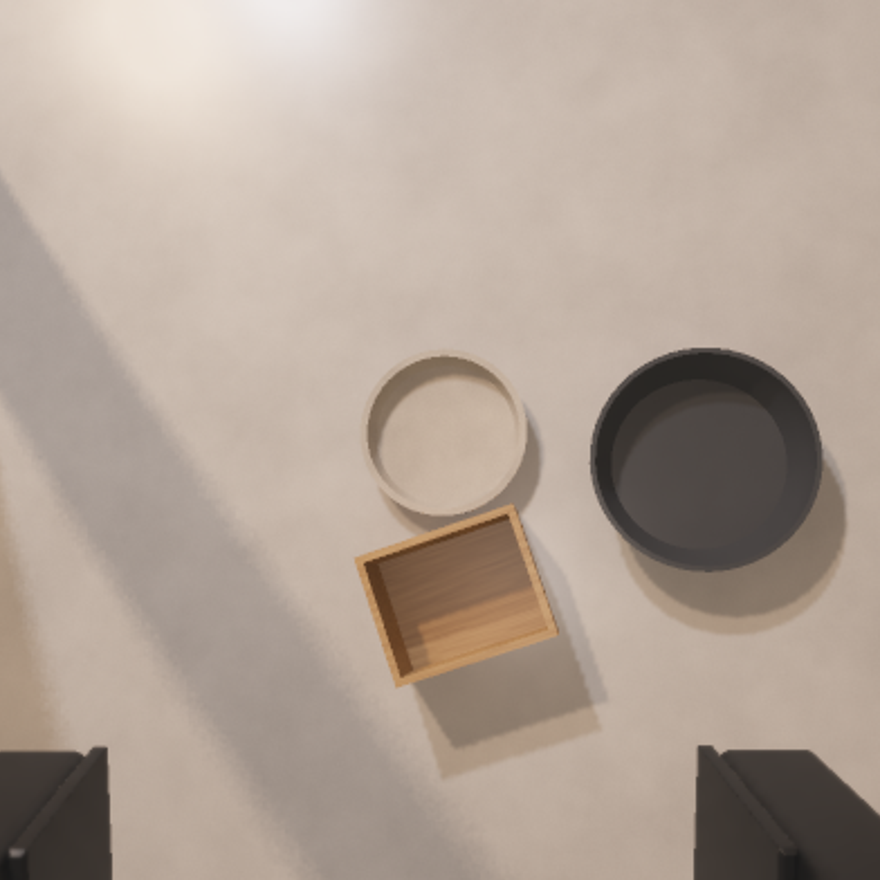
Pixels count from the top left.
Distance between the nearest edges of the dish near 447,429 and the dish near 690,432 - 30mm
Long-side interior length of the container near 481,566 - 63mm
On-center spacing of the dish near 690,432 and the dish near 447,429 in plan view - 111mm
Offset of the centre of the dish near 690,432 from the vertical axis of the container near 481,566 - 117mm
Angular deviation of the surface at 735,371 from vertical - 22 deg
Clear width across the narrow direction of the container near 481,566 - 50mm
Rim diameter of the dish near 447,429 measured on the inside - 68mm
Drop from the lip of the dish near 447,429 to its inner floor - 10mm
